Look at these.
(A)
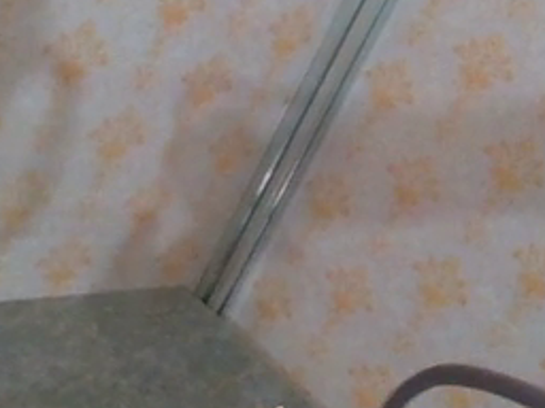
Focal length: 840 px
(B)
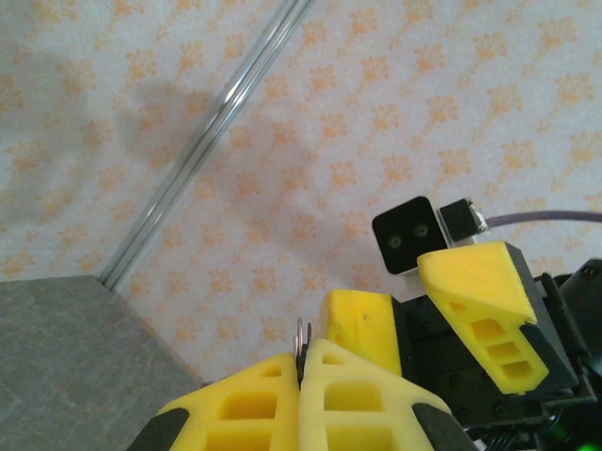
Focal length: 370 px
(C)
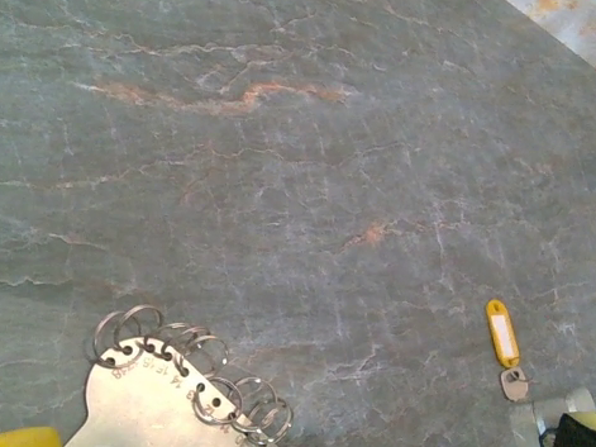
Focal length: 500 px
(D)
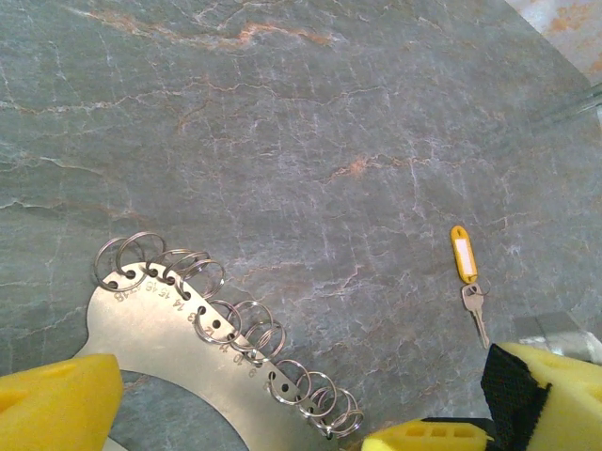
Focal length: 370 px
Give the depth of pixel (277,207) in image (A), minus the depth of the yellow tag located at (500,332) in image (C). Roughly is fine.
20 in
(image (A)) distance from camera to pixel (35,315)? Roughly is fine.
27 in
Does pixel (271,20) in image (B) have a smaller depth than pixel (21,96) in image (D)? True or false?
false
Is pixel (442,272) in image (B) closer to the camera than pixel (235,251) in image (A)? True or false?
true
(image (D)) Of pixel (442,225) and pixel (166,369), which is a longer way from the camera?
pixel (442,225)
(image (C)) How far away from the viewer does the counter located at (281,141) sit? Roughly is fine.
12 in
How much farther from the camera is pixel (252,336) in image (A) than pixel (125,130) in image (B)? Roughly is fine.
12 in
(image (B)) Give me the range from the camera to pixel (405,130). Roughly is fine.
25 in
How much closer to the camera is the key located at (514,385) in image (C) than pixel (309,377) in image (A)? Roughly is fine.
20 in
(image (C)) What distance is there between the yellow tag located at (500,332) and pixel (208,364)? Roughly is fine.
9 in
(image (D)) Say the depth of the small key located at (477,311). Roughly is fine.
12 in
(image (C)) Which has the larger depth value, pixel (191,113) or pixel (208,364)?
pixel (191,113)
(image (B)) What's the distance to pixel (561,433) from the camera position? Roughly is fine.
8 in
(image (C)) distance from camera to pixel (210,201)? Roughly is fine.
10 in
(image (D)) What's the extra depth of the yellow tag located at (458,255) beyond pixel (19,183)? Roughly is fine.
6 in
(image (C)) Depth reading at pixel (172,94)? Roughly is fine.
11 in
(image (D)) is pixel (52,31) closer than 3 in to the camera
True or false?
false
